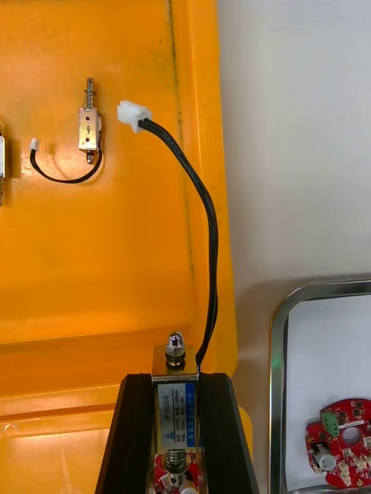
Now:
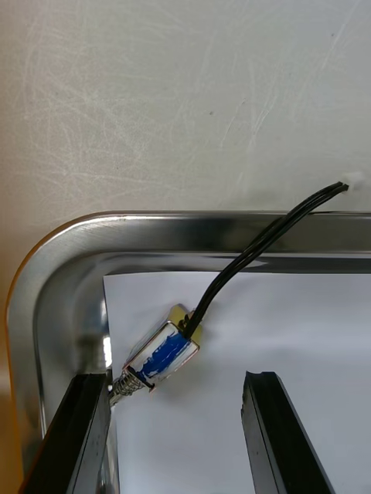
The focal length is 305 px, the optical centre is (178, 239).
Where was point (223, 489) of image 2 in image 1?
[335, 393]
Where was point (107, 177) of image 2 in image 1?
[289, 259]
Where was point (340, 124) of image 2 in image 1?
out of view
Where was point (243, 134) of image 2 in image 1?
[347, 238]
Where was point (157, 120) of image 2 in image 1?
[312, 235]
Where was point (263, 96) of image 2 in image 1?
[355, 223]
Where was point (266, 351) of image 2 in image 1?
[355, 328]
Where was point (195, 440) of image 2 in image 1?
[323, 372]
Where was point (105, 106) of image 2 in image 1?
[290, 230]
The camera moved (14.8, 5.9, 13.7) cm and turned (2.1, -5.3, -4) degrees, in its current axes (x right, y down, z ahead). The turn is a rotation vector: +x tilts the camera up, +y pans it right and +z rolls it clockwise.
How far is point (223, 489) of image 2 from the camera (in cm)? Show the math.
In image 1: (335, 393)
Lens distortion: too large to triangulate
Depth ≈ 13.6 cm
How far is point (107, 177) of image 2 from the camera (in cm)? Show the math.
In image 1: (289, 259)
Lens distortion: small
Without the rotation = (289, 259) rotated by (-2.1, 5.3, 4) degrees = (320, 280)
Shift in x = 320 − 107 = 213 px
Pixels from centre = 320 − 178 = 142 px
Depth = (focal length × move right − pixels from centre × move ahead) / shift = (305 × 14.8 − 142 × 13.7) / 213 = (4514 − 1945.4) / 213 = 2568.6 / 213 = 12.1 cm
